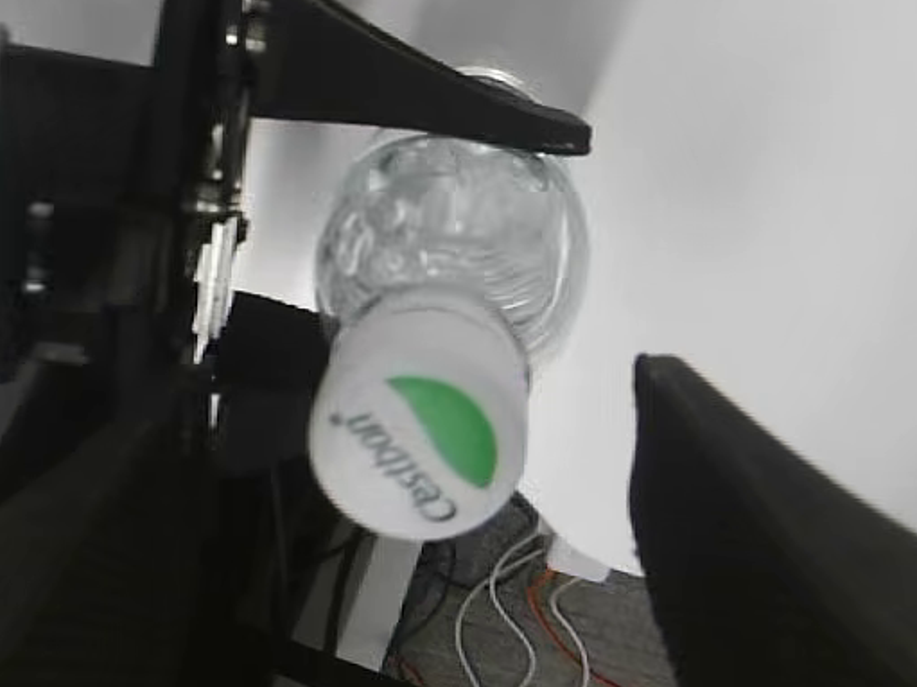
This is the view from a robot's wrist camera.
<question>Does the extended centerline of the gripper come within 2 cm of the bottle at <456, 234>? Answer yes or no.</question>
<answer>yes</answer>
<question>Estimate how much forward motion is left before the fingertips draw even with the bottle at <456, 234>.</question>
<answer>0.064 m</answer>
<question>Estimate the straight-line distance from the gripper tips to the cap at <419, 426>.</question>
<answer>0.001 m</answer>
